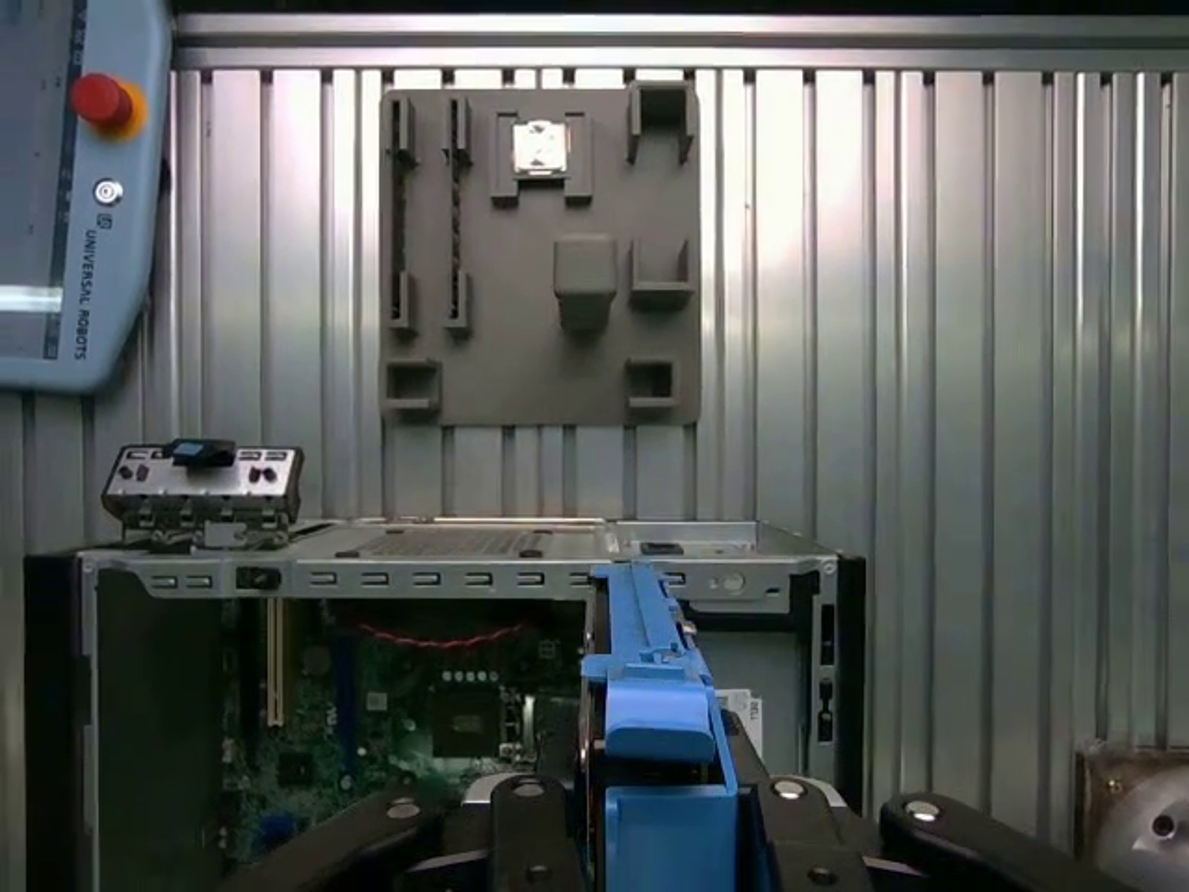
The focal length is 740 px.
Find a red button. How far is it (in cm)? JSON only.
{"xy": [101, 101], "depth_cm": 42.6}
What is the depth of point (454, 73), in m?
0.482
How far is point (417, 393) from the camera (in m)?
0.458
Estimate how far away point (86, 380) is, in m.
0.448
